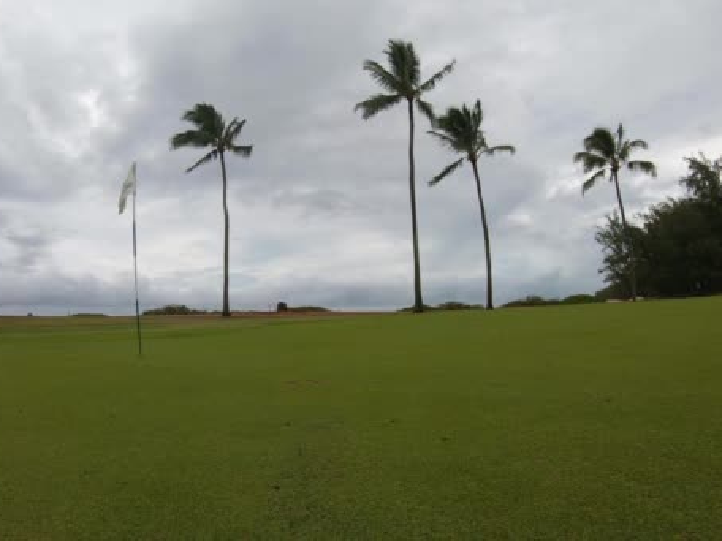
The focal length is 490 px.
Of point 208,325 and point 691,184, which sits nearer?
point 208,325

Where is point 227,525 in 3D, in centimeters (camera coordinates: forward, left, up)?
(225, 63, -119)

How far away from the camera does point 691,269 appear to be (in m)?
35.9

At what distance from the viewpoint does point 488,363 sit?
6508 mm

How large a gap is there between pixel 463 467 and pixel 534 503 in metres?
0.51

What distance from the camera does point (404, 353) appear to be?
796cm

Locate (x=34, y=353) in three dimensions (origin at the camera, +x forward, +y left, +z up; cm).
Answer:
(952, 664, -169)

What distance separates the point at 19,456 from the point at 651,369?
5892mm

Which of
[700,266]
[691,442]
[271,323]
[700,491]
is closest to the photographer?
[700,491]

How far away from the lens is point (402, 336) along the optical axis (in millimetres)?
10828

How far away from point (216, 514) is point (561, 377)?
13.6 feet

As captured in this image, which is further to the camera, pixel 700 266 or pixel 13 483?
pixel 700 266

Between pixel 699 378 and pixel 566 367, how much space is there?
4.43 ft

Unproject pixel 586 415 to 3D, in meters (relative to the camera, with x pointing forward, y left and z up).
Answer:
(3.83, -1.70, -1.10)

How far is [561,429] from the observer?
350 cm

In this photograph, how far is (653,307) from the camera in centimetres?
1378

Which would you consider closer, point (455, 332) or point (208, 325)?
point (455, 332)

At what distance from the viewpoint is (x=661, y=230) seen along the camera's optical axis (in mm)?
37049

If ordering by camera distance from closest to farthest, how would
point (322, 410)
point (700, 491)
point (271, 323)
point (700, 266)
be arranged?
point (700, 491)
point (322, 410)
point (271, 323)
point (700, 266)

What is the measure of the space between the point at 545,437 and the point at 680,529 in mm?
1191

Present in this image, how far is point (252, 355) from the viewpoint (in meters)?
8.53

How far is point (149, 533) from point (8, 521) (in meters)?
0.78

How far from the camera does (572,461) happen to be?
2.90 meters
